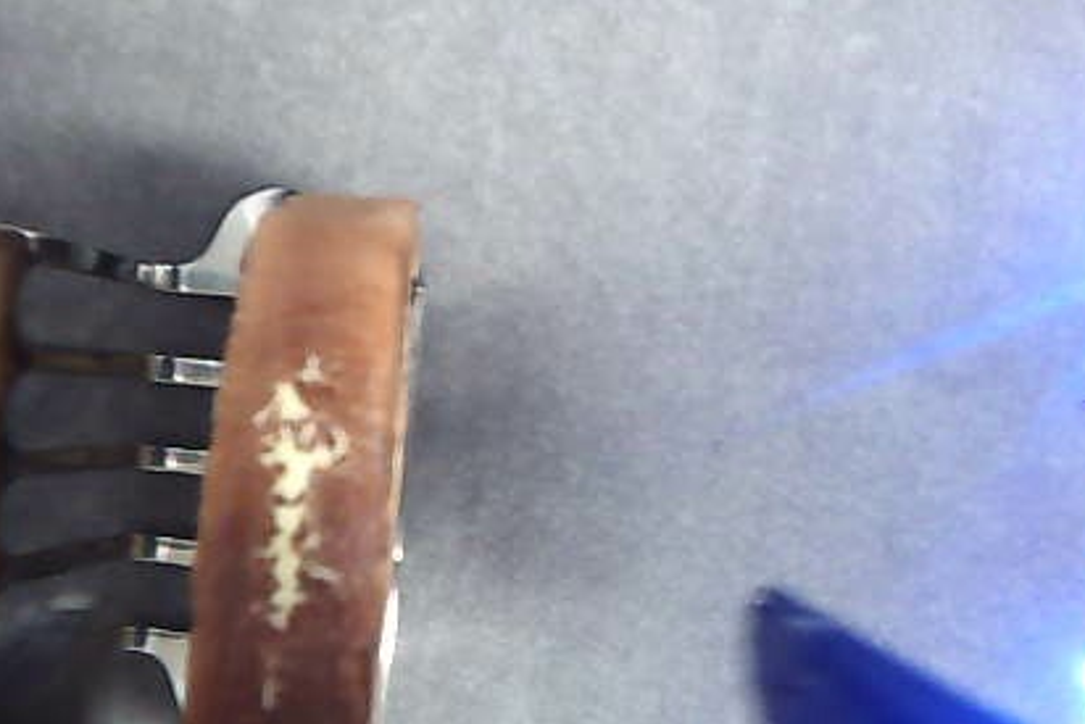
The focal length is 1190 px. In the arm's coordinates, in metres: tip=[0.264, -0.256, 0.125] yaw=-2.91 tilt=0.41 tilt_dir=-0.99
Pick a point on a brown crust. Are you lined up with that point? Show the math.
Brown crust: pixel (291, 601)
Where the gripper would land: (427, 632)
Offset right in the image ≈ -0.008 m
Offset up in the image ≈ 0.007 m
Image right, in the arm's axes = (cos(yaw), sin(yaw)) = (cos(-2.91), sin(-2.91)) = (-0.973, -0.230)
Image up, in the arm's axes = (-sin(yaw), cos(yaw)) = (0.230, -0.973)
Move = offset right · image right + offset up · image up = -0.008 · (-0.973, -0.230) + 0.007 · (0.230, -0.973) = (0.009, -0.005) m
Goal = tip + move = (0.264, -0.256) + (0.009, -0.005) = (0.273, -0.261) m
Distance to move = √(0.009² + (-0.005)²) = 0.010 m
Lined up (within 0.02 m)? 0.010 < 0.02, so yes
